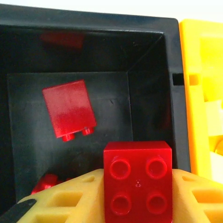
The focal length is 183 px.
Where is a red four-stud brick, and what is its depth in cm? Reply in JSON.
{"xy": [136, 179], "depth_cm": 7.9}
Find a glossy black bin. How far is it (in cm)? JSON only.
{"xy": [79, 23], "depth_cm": 8.7}
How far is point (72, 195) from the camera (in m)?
0.071
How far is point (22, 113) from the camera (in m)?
0.143
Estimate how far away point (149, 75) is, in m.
0.124
